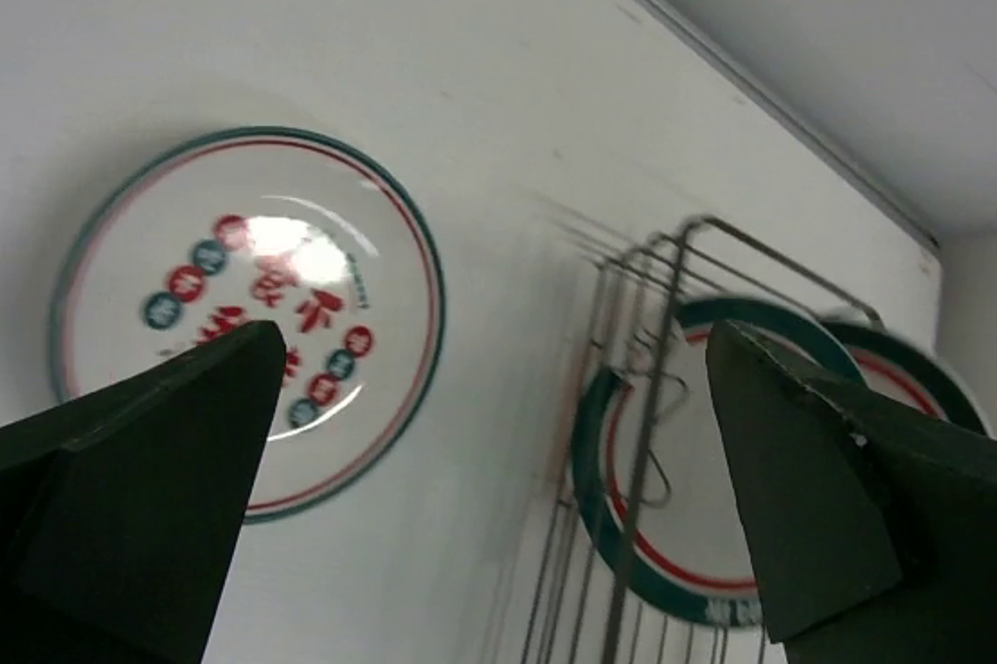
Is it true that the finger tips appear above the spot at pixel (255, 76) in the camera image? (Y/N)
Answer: N
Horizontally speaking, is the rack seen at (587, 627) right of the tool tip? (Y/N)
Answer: Y
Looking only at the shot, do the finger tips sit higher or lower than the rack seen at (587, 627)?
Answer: higher
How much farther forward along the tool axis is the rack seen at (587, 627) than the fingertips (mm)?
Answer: 18 mm
